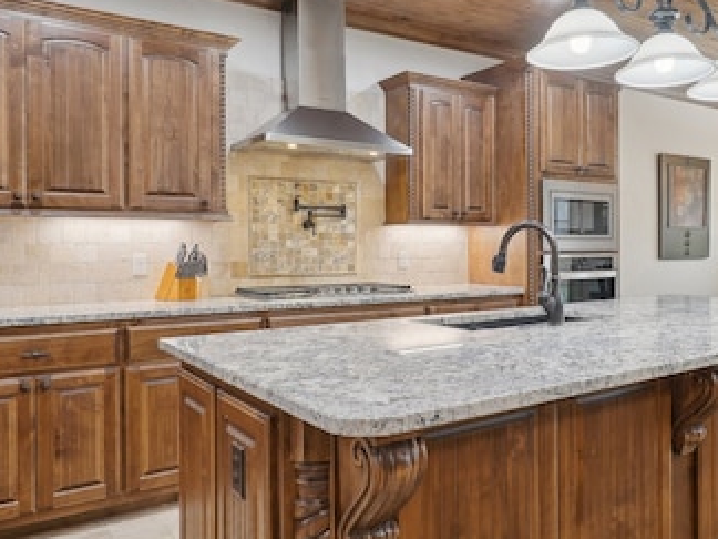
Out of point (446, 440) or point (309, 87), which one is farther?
point (309, 87)

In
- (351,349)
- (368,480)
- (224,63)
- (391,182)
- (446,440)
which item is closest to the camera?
(368,480)

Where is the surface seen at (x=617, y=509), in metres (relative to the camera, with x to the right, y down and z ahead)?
(0.77, 0.72, 1.92)

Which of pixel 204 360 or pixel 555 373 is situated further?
pixel 204 360

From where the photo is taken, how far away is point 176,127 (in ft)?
12.5

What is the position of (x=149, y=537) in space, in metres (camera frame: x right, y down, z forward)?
(-0.89, 1.18, 3.26)

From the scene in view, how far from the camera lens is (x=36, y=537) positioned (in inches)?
133

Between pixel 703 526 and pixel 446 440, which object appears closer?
pixel 446 440

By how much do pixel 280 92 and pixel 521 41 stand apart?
1867mm

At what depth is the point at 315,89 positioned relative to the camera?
4.20 m

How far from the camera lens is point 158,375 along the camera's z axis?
11.5 feet

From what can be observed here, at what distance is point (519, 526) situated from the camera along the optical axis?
5.69 feet

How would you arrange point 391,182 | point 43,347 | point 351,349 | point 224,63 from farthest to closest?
1. point 391,182
2. point 224,63
3. point 43,347
4. point 351,349

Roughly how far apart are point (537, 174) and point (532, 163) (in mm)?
84

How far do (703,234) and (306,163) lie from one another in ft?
13.9

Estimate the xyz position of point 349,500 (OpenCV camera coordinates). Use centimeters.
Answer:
(-1, 49, 148)

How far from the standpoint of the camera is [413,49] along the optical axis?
486cm

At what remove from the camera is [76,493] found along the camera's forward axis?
337cm

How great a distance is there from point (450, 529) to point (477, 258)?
3.54m

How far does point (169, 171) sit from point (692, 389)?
2.86 meters

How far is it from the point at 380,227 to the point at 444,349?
2.88 meters

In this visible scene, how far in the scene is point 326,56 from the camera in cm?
421

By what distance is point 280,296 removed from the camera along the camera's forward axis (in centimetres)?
398
